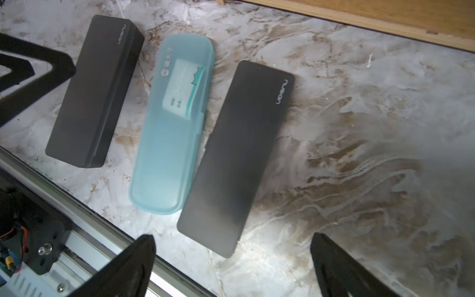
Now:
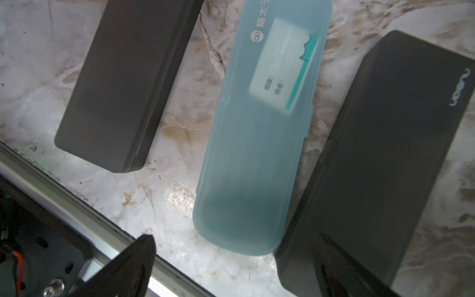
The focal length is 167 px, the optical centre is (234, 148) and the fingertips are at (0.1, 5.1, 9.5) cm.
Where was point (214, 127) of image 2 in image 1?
[141, 133]
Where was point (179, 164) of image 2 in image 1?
[125, 161]
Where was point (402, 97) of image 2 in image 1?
[247, 101]
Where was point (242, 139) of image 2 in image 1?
[158, 139]
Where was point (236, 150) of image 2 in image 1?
[154, 146]
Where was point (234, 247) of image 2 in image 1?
[154, 210]
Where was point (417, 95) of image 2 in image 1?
[256, 99]
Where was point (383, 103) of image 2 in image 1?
[236, 106]
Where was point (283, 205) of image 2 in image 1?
[182, 178]
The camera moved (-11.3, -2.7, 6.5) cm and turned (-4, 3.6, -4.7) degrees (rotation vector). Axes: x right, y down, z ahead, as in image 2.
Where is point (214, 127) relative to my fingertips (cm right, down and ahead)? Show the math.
In image 1: (141, 133)
Lens distortion: small
Corrected for the turn = (141, 133) rotated by (4, -3.6, 4.7) degrees = (128, 112)
Parallax in x = 128 - 214 = -86 px
Pixels from centre = 128 - 234 = -106 px
Depth = (focal length * move right - pixels from centre * move ahead) / parallax = (167 * (-11.3) - (-106) * 6.5) / (-86) = (-1887.1 - (-689)) / (-86) = -1198.1 / (-86) = 13.9 cm
Right of the camera ~ -1.7 cm
Down from the camera ~ -1.6 cm
Offset = (right, down, depth) - fingertips = (-1.7, -1.6, 13.9) - (0.1, 5.1, 9.5) = (-1.8, -6.7, 4.4) cm
Between the fingers? no
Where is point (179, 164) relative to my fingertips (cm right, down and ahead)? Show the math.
In image 1: (125, 161)
Lens distortion: small
Corrected for the turn = (125, 161) rotated by (4, -3.6, 4.7) degrees = (109, 140)
Parallax in x = 109 - 179 = -70 px
Pixels from centre = 109 - 234 = -125 px
Depth = (focal length * move right - pixels from centre * move ahead) / parallax = (167 * (-11.3) - (-125) * 6.5) / (-70) = (-1887.1 - (-812.5)) / (-70) = -1074.6 / (-70) = 15.4 cm
Right of the camera = (x - centre x) * depth / focal length = (179 - 234) * 15.4 / 167 = -5.1 cm
Down from the camera = (y - centre y) * depth / focal length = (164 - 148) * 15.4 / 167 = 1.5 cm
Offset = (right, down, depth) - fingertips = (-5.1, 1.5, 15.4) - (0.1, 5.1, 9.5) = (-5.2, -3.6, 5.9) cm
Between the fingers? no
